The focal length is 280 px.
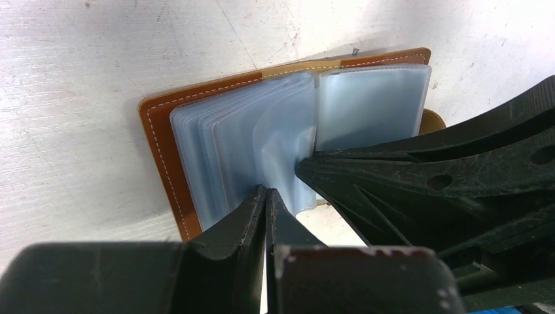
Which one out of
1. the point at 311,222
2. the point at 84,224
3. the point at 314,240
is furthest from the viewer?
the point at 311,222

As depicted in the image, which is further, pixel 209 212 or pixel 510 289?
pixel 209 212

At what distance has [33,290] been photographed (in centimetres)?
3.0

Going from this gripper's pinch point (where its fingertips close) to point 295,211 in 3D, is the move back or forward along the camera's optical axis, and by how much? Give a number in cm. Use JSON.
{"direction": "forward", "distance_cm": 3.8}

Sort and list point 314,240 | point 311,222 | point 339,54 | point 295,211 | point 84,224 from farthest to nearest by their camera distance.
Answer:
point 311,222, point 295,211, point 339,54, point 84,224, point 314,240

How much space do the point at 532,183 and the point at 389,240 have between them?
0.073 metres

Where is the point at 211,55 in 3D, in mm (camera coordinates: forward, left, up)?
(122, 28, 45)

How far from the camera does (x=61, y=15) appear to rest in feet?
0.300

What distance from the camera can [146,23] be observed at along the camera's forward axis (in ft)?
0.342

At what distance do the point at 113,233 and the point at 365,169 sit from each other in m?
0.128

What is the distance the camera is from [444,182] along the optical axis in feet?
0.364

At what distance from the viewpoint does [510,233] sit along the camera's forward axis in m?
0.099

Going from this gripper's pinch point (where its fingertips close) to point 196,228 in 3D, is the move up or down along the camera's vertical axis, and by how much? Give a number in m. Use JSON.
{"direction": "down", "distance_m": 0.022}

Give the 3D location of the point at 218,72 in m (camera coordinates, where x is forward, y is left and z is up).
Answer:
(0.127, 0.026, 0.040)

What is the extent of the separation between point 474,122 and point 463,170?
0.098 ft

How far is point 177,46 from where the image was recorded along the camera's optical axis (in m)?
0.113

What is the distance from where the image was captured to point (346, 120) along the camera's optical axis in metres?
0.161

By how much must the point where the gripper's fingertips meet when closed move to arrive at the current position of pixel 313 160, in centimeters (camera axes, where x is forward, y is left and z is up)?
(1.4, -2.6, 1.7)

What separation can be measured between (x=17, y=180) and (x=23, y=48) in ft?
0.165

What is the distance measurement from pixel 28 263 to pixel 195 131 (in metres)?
0.094

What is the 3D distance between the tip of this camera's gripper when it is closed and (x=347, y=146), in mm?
58

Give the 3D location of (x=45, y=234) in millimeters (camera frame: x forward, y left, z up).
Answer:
(123, 102, -33)

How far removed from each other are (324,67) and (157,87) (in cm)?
8.6

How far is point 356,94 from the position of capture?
0.502 ft

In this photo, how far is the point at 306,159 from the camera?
0.166 m

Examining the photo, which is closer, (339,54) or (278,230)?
(278,230)
